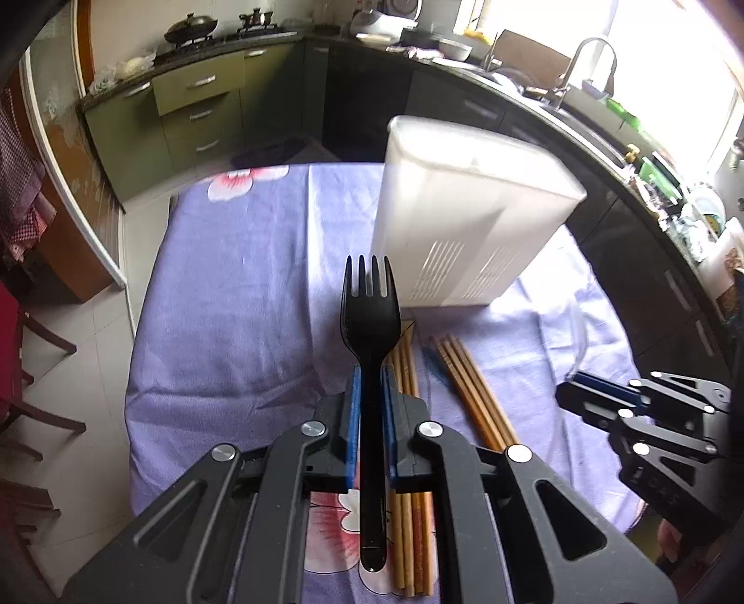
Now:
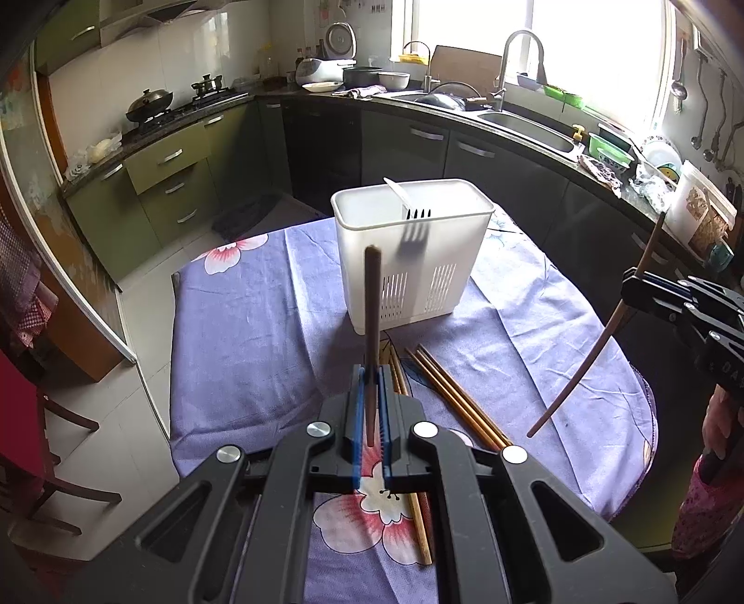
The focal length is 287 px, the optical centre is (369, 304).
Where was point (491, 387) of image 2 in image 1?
[517, 403]
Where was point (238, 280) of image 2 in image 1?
[243, 213]
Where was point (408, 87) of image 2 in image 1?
[467, 61]
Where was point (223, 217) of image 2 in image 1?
[245, 153]
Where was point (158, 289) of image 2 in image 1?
[160, 214]
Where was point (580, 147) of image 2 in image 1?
[631, 168]
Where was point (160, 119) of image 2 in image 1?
[199, 44]
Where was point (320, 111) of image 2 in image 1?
[368, 65]
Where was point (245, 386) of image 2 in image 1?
[224, 345]
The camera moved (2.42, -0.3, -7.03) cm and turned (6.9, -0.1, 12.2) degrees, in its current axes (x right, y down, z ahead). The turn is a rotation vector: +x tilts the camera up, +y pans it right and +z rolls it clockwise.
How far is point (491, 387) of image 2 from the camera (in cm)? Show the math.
In image 1: (517, 403)
Lens distortion: too large to triangulate
Depth by eye: about 29.5 cm
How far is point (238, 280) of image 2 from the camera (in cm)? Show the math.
In image 1: (243, 213)
Lens distortion: too large to triangulate
Depth by eye: about 39.5 cm
